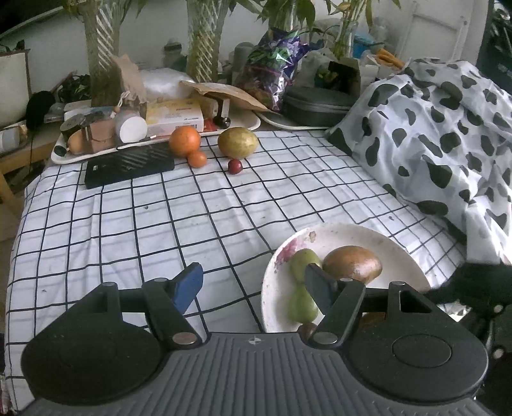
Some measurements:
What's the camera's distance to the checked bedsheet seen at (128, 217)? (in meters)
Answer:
0.267 meters
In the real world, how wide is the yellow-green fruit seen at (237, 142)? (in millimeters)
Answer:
60 millimeters
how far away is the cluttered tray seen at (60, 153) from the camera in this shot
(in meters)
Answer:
0.322 meters
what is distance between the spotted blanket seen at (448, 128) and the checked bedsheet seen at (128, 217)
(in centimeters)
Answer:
69.0 centimeters
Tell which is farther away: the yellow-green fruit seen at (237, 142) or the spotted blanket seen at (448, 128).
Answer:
The spotted blanket
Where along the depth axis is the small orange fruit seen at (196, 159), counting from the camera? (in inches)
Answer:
13.5 inches
